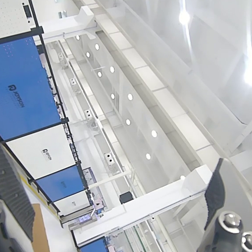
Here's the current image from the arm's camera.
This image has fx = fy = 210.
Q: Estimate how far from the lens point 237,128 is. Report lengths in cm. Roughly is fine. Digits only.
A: 512
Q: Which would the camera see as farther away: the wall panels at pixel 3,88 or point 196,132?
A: point 196,132
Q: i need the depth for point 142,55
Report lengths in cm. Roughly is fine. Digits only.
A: 767
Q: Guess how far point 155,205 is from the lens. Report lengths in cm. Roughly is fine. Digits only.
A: 560
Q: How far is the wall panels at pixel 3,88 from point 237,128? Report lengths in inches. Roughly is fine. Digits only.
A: 193
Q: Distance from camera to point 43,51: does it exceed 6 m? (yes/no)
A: No.
